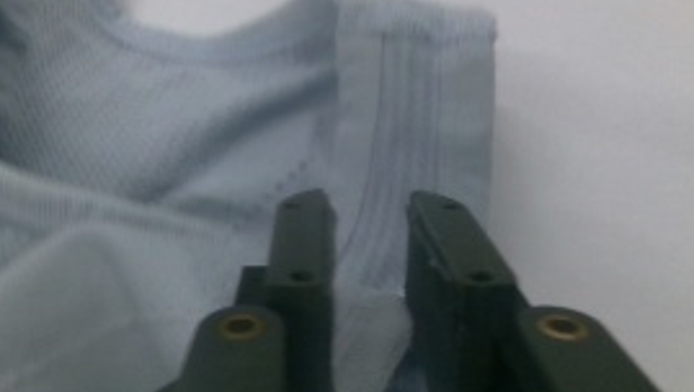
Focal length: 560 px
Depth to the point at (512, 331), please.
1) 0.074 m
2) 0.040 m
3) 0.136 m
1
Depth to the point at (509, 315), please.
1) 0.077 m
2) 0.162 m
1
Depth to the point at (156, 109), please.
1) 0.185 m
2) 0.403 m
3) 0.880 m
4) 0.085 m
1
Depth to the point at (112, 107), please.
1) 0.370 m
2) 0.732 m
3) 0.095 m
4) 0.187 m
4
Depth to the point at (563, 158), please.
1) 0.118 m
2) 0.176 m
2
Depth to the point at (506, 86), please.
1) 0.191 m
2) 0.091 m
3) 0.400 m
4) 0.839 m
1
